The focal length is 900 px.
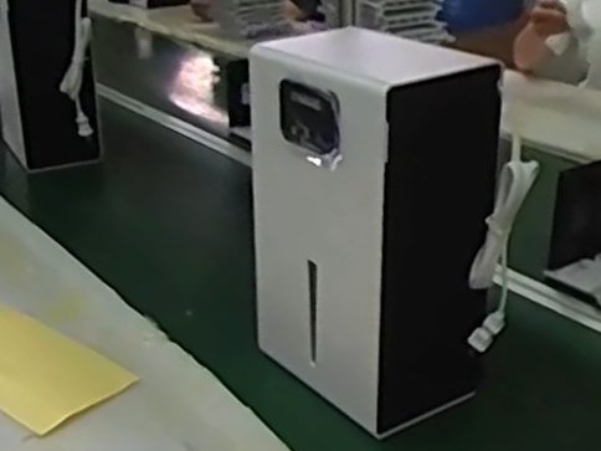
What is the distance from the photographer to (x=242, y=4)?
2.771m

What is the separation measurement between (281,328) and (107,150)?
0.855 meters

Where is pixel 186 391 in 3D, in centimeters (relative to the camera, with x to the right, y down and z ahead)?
(-11.6, 16.9, 91.5)

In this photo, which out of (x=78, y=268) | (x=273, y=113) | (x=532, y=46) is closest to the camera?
(x=273, y=113)

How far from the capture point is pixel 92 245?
71.58 inches

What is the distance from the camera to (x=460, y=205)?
0.815 m

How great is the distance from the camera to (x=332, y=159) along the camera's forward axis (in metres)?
0.803

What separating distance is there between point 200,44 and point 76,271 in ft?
5.459

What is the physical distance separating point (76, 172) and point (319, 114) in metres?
0.989

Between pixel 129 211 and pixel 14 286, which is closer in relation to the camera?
pixel 14 286

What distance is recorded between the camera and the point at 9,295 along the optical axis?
48.38 inches

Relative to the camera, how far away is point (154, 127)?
179.1 cm

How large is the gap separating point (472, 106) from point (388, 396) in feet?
0.961

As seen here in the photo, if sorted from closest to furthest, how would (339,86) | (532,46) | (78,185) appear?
(339,86) → (78,185) → (532,46)

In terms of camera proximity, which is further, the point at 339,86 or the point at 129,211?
the point at 129,211

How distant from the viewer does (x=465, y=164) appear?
0.795 m

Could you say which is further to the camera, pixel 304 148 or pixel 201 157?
pixel 201 157

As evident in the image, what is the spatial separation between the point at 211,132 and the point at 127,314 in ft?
2.726

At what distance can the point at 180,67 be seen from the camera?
9.165 ft

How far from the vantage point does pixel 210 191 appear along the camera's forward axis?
181.5 cm

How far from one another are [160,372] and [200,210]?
0.892 metres

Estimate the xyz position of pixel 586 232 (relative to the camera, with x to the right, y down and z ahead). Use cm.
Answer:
(37.0, 1.0, 118.8)

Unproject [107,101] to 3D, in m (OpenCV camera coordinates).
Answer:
(-0.399, -0.257, 1.854)
